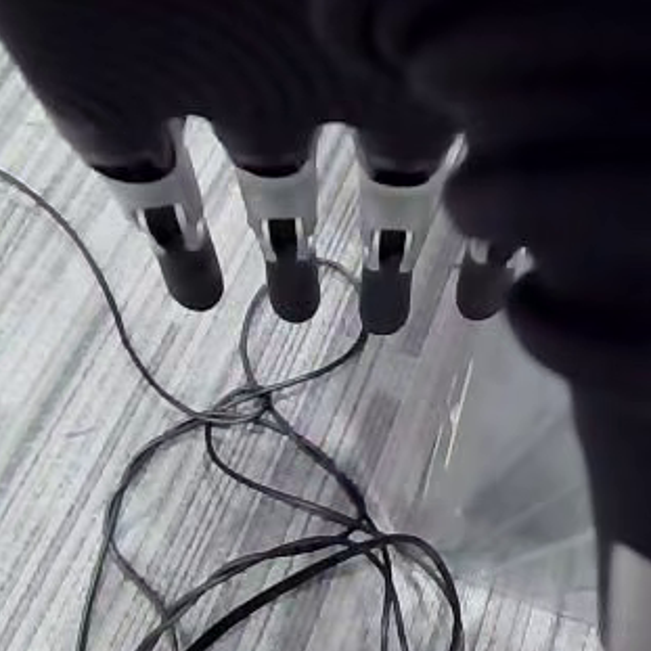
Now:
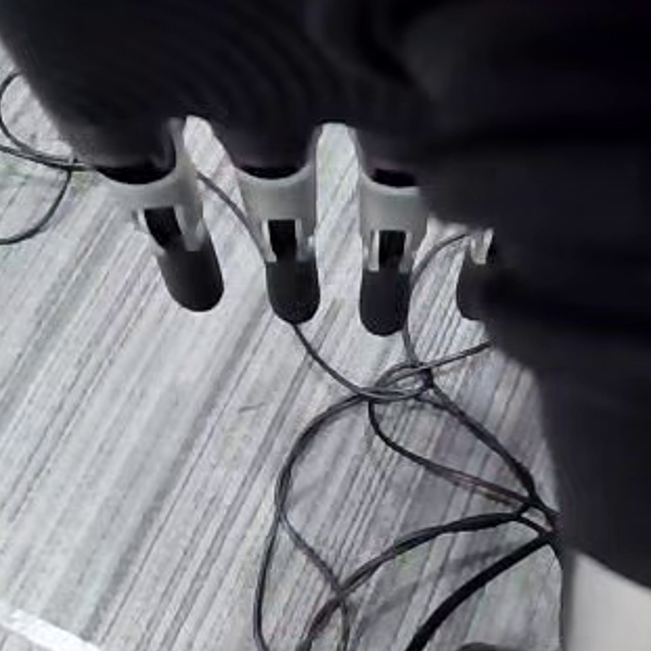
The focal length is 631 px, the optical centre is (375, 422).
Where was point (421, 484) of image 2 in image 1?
[259, 508]
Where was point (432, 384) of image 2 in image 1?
[271, 408]
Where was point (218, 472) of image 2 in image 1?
[42, 501]
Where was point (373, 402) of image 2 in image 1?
[211, 427]
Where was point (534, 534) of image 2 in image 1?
[363, 555]
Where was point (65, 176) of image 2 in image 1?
out of view
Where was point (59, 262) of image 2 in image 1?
out of view
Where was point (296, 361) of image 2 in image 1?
[130, 384]
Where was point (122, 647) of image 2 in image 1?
out of view
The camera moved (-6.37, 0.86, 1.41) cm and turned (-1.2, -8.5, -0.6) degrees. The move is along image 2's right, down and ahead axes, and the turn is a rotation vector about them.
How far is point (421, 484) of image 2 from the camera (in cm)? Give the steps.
Same point in image 1: (259, 508)
Lens distortion: small
Without the rotation = (259, 508) rotated by (1.2, 8.5, 0.6) degrees = (353, 493)
Shift in x = 353 - 421 = -68 px
Pixels from centre = 353 - 375 = -22 px
Depth = (focal length × move right - pixels from centre × move ahead) / shift = (631 × (-6.37) - (-22) × 1.41) / (-68) = (-4019.47 - (-31.02)) / (-68) = -3988.45 / (-68) = 58.7 cm
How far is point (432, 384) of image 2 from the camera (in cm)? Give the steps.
Same point in image 1: (271, 408)
Lens distortion: small
Without the rotation = (271, 408) rotated by (1.2, 8.5, 0.6) degrees = (366, 394)
Shift in x = 366 - 432 = -66 px
Pixels from centre = 366 - 375 = -9 px
Depth = (focal length × move right - pixels from centre × move ahead) / shift = (631 × (-6.37) - (-9) × 1.41) / (-66) = (-4019.47 - (-12.69)) / (-66) = -4006.78 / (-66) = 60.7 cm
